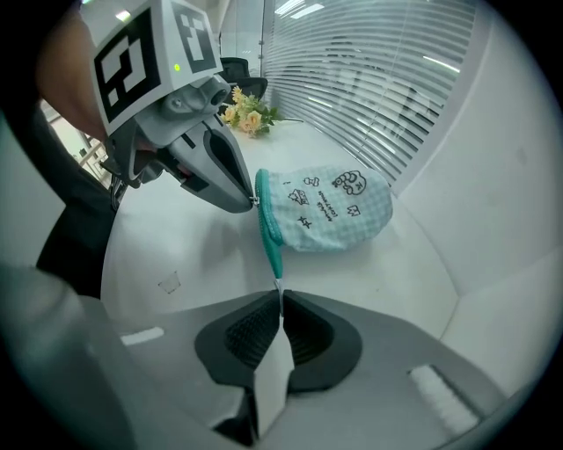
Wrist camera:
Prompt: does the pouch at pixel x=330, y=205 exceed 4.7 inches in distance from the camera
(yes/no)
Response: yes

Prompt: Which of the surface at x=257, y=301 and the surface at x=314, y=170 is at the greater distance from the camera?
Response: the surface at x=314, y=170

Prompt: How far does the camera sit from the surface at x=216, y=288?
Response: roughly 5.4 inches

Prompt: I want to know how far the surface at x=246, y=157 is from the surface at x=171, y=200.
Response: roughly 7.3 inches

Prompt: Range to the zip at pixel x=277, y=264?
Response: roughly 5.3 inches

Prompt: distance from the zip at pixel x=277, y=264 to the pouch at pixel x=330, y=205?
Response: roughly 3.9 inches

